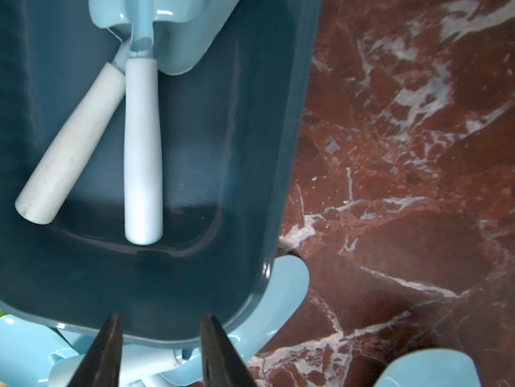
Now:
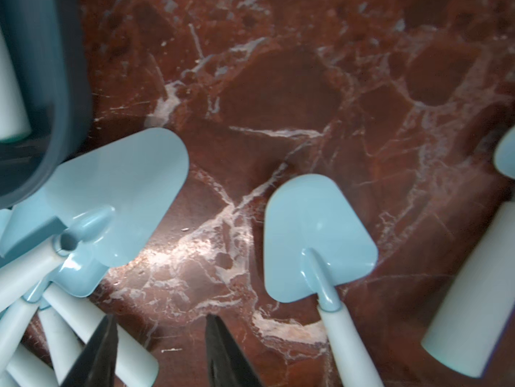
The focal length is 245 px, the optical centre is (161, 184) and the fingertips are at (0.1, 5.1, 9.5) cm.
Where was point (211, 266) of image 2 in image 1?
[303, 379]
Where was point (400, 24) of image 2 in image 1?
out of view
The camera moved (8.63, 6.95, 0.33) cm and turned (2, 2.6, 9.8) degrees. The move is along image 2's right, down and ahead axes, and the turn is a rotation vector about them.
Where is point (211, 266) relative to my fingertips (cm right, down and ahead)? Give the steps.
Same point in image 1: (303, 379)
Lens distortion: small
With the camera's turn undone = (303, 379) rotated by (-2, -2.6, -9.8) degrees = (324, 361)
Disparity in x = 324 - 211 = 113 px
Pixels from centre = 324 - 161 = 163 px
Depth = (focal length · move right - pixels from centre · move ahead) / disparity = (245 · 8.63 - 163 · 0.33) / 113 = (2114.35 - 53.79) / 113 = 2060.56 / 113 = 18.2 cm
Right of the camera ≈ 3.7 cm
Down from the camera ≈ 5.7 cm
Offset = (right, down, depth) - fingertips = (3.7, 5.7, 18.2) - (0.1, 5.1, 9.5) = (3.6, 0.6, 8.7) cm
Between the fingers? no
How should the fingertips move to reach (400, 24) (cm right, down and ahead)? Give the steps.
Same point in image 1: out of view, so can't triangulate
Depth ≈ 14.1 cm
Right of the camera ≈ 13.8 cm
Down from the camera ≈ -8.6 cm
Offset = (right, down, depth) - fingertips = (13.8, -8.6, 14.1) - (0.1, 5.1, 9.5) = (13.7, -13.7, 4.6) cm
Between the fingers? no
